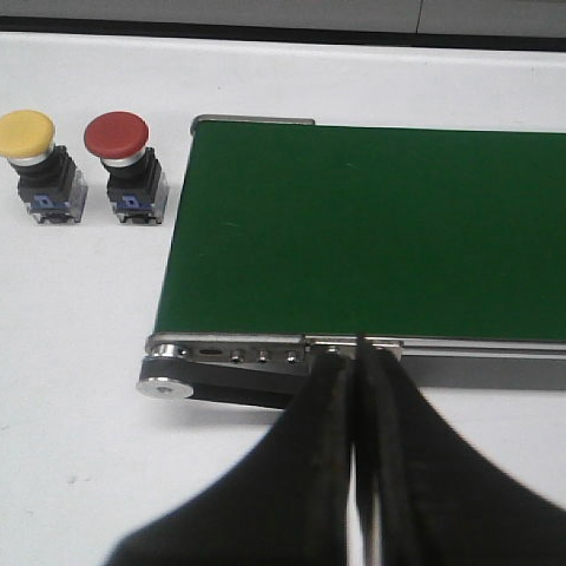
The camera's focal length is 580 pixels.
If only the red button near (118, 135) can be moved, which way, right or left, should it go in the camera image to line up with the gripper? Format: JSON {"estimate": "right"}
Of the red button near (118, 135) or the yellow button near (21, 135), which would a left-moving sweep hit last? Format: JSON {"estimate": "the yellow button"}
